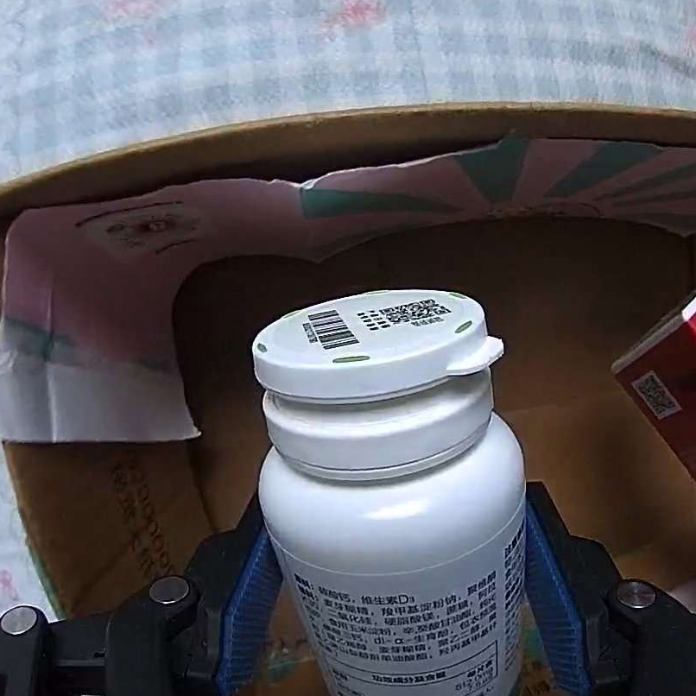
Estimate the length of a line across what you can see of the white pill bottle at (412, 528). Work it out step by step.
Physical size: about 4.3 cm
Endpoints: (269, 534), (523, 524)
Apparent size = sqrt((523 - 269)^2 + (534 - 524)^2) = 254 px
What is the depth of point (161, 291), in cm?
14.8
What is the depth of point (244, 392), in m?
0.17
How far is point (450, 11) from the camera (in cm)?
17.0
